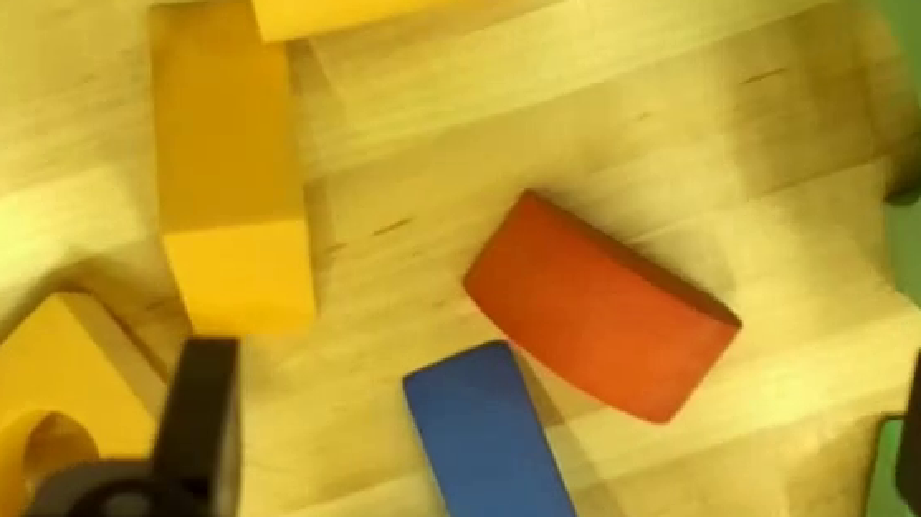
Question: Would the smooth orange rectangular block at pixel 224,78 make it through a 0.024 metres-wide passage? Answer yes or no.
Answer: no

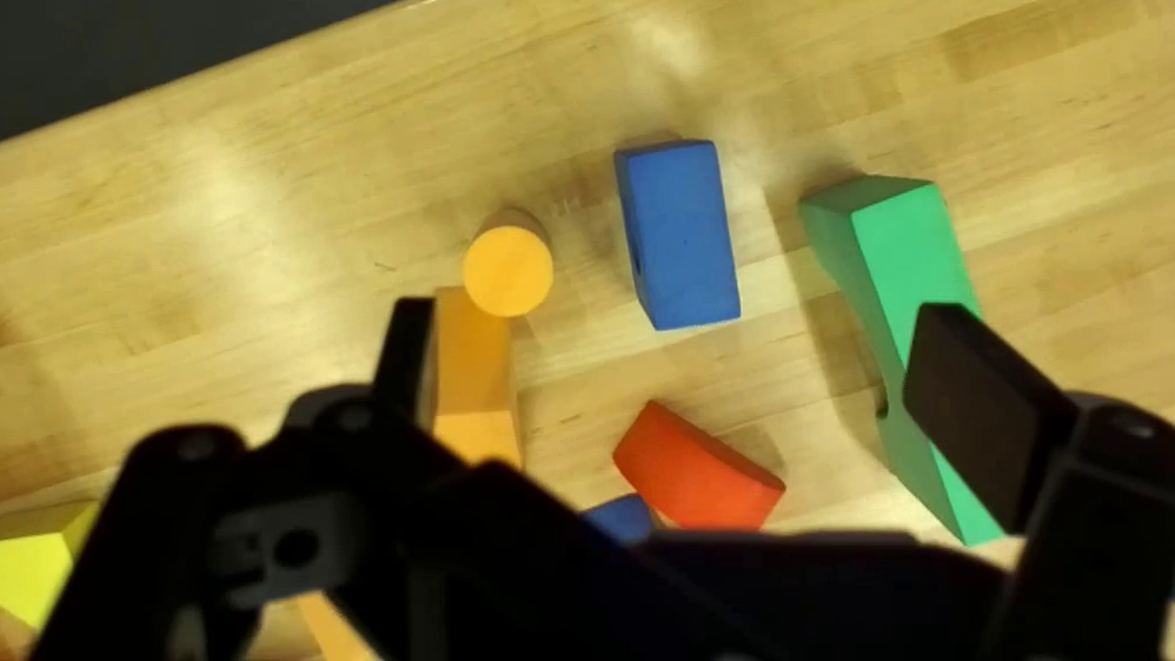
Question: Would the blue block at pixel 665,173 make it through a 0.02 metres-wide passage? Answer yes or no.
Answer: no

